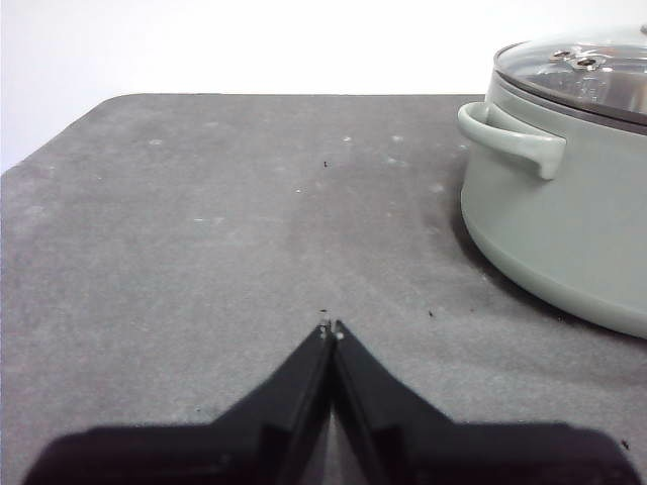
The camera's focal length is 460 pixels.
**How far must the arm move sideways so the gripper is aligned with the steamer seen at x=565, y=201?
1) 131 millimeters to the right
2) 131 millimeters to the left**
1

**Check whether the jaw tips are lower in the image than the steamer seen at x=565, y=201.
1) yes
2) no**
1

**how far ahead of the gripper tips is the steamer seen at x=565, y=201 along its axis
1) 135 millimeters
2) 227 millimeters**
1

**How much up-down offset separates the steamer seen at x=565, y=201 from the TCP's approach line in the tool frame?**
3 millimeters up

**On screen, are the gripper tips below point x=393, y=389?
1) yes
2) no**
2

